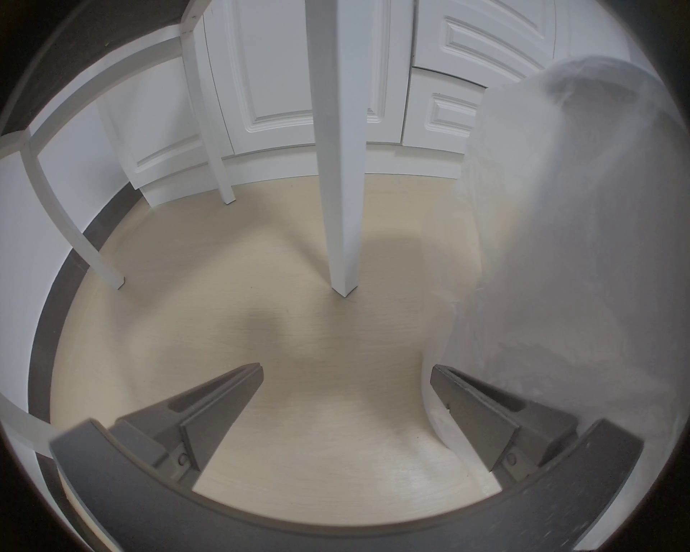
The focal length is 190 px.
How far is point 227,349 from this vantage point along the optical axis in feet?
0.634

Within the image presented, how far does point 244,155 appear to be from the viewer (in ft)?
1.233

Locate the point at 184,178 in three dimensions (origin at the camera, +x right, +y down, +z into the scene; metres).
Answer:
(-0.454, -0.279, 0.387)

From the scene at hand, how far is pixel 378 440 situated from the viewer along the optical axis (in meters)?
0.141

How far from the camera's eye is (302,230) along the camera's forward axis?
12.41 inches

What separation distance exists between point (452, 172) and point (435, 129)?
14.6 cm

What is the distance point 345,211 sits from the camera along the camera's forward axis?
0.442 ft

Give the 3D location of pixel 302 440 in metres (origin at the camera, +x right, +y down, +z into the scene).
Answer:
(-0.041, 0.158, 0.141)

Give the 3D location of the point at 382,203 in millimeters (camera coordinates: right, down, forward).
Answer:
(79, -150, 367)

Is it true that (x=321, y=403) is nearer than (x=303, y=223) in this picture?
Yes

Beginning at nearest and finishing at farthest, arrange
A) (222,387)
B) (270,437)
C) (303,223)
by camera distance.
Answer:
(222,387) → (270,437) → (303,223)

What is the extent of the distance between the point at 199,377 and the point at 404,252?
0.332 metres

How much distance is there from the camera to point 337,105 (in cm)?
7.7

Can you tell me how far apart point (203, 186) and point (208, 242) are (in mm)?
266

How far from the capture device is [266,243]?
0.977 ft

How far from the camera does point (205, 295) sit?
238 millimetres

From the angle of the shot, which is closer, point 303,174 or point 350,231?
point 350,231

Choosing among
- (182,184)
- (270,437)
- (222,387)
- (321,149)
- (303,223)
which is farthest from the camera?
(182,184)

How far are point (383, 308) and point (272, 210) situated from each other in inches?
11.57

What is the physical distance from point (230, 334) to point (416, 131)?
531 millimetres

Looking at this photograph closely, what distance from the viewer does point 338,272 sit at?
202 millimetres

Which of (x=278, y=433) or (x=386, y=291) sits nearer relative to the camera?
(x=278, y=433)

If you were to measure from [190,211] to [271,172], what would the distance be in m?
0.238
